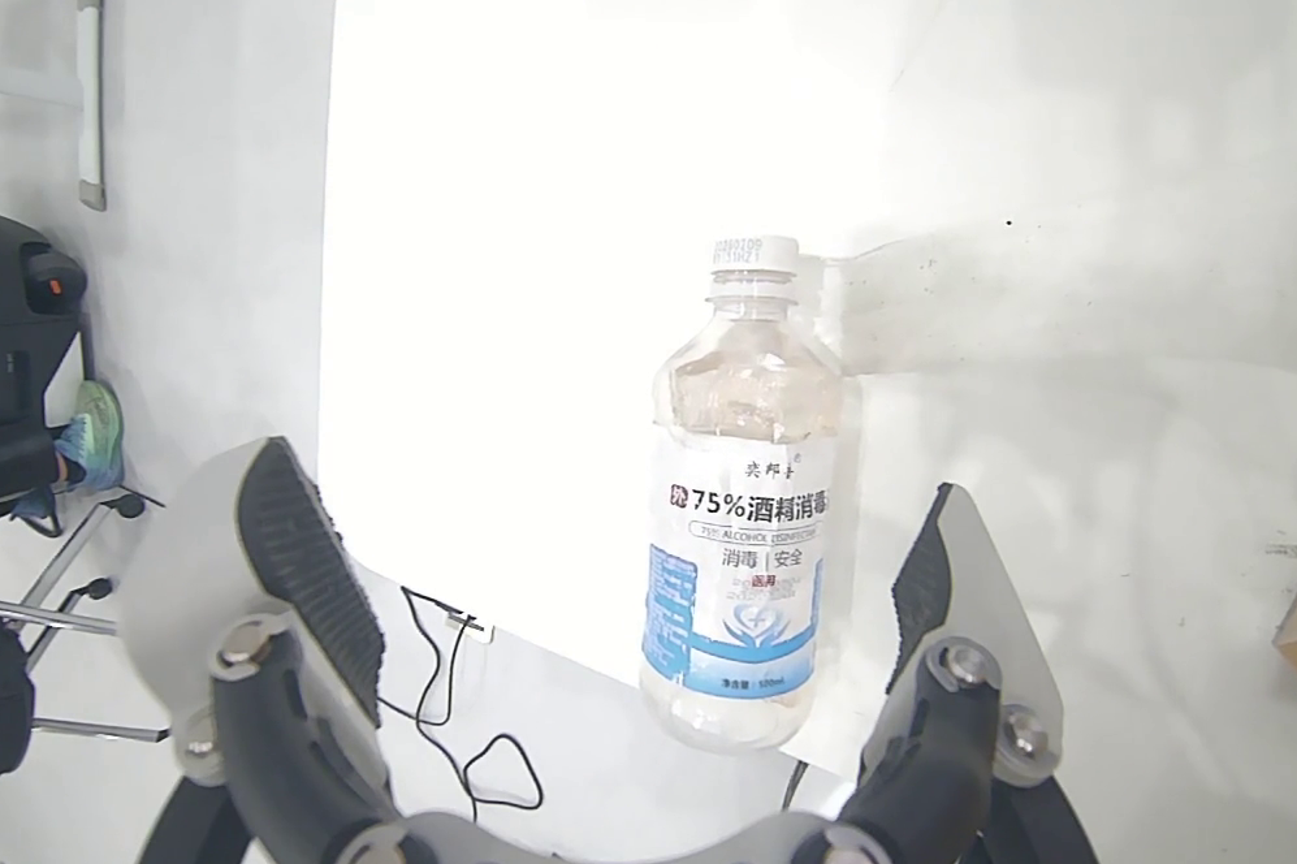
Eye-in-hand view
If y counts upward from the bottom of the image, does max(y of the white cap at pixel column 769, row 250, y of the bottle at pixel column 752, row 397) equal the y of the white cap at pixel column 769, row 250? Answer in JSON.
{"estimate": "yes"}
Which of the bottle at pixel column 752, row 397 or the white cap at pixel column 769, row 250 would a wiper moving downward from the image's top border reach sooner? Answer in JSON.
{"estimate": "the white cap"}
